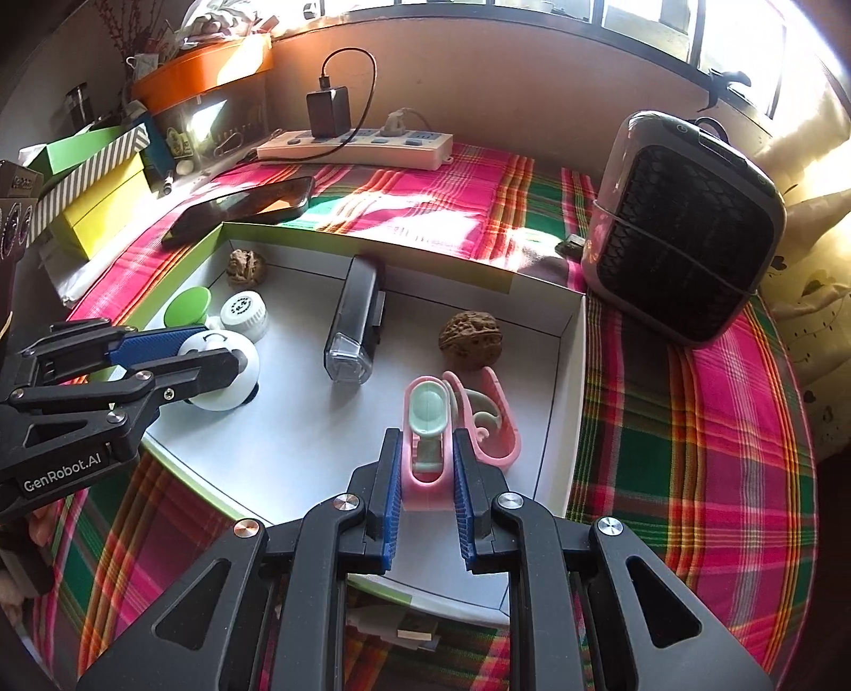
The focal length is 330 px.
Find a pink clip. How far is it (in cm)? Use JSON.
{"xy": [430, 490], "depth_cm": 10.1}
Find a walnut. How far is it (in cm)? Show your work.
Location: (471, 337)
Endpoints: (438, 340), (501, 340)
Size in pixels = 501 − 438 = 63 px
True size ≈ 2.9 cm
Distance = focal length × true size / size in pixels = 330 × 2.9 / 63 = 15.2 cm
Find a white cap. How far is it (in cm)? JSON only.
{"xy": [243, 315], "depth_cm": 15.8}
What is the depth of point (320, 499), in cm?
12.4
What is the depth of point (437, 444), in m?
0.110
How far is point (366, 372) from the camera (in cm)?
14.8
